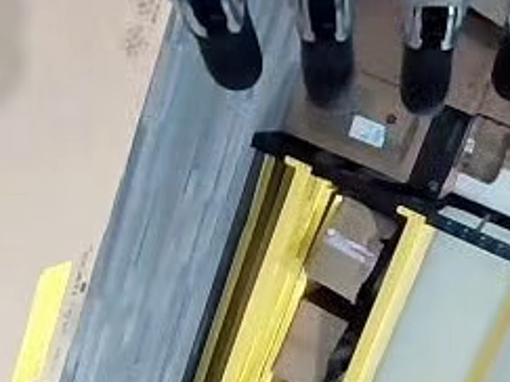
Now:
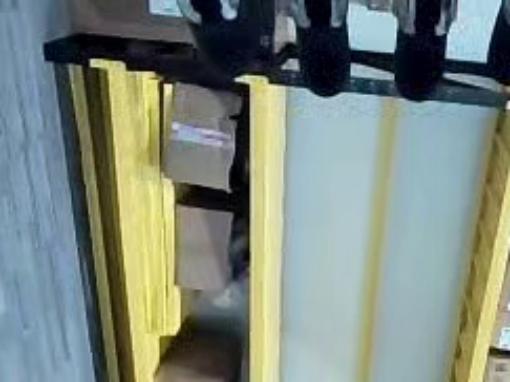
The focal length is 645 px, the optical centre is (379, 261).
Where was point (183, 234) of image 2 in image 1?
[297, 326]
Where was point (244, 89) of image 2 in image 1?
[401, 220]
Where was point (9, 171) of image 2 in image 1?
[181, 223]
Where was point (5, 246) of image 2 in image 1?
[150, 285]
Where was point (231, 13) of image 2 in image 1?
on the gripper
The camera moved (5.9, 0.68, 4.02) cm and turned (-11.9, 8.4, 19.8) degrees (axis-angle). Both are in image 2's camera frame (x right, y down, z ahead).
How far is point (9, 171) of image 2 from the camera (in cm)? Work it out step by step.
In image 1: (181, 223)
Lens distortion: small
Without the rotation = (181, 223) rotated by (11.9, -8.4, -19.8) degrees = (42, 175)
Parallax in x = 42 - 9 = 33 px
Pixels from centre = 42 - 379 = -337 px
Depth = (focal length * move right - pixels from centre * move ahead) / parallax = (645 * 5.9 - (-337) * 4.02) / 33 = (3805.5 - (-1354.74)) / 33 = 5160.24 / 33 = 156.4 cm
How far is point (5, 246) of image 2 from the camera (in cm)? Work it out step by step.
In image 1: (150, 285)
Lens distortion: small
Without the rotation = (150, 285) rotated by (11.9, -8.4, -19.8) degrees = (38, 249)
Parallax in x = 38 - 5 = 33 px
Pixels from centre = 38 - 379 = -341 px
Depth = (focal length * move right - pixels from centre * move ahead) / parallax = (645 * 5.9 - (-341) * 4.02) / 33 = (3805.5 - (-1370.82)) / 33 = 5176.32 / 33 = 156.9 cm
